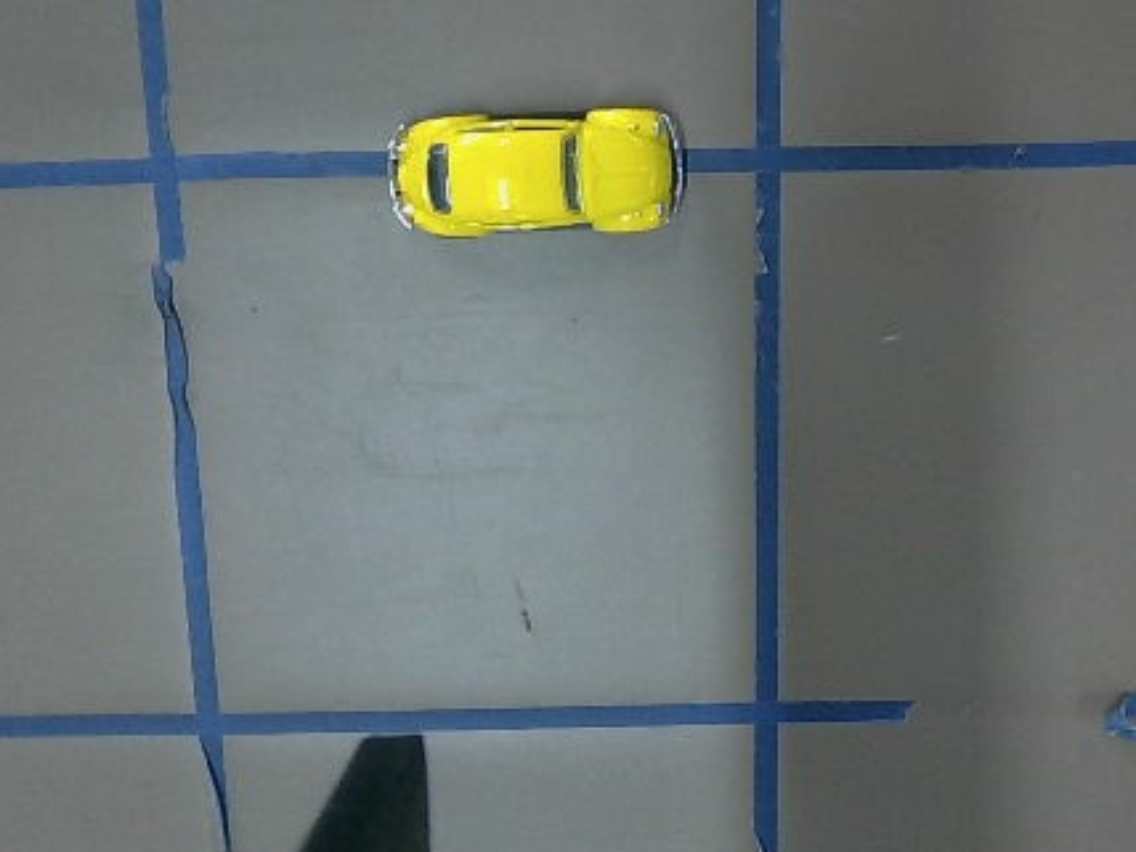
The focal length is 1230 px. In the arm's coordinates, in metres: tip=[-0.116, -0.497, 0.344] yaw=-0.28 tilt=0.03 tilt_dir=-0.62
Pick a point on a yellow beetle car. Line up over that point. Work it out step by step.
Yellow beetle car: pixel (603, 171)
Where the gripper would land: (710, 358)
Gap right in the picture ≈ -0.040 m
Gap up in the picture ≈ 0.078 m
Picture right, in the arm's axes = (cos(yaw), sin(yaw)) = (cos(-0.28), sin(-0.28)) = (0.961, -0.276)
Picture up, in the arm's axes = (-sin(yaw), cos(yaw)) = (0.276, 0.961)
Move = gap right × picture right + gap up × picture up = -0.040 × (0.961, -0.276) + 0.078 × (0.276, 0.961) = (-0.017, 0.086) m
Goal = tip + move = (-0.116, -0.497) + (-0.017, 0.086) = (-0.133, -0.411) m
Distance to move = √((-0.017)² + 0.086²) = 0.088 m
Already lined up (within 0.02 m)? 0.088 ≥ 0.02, so no
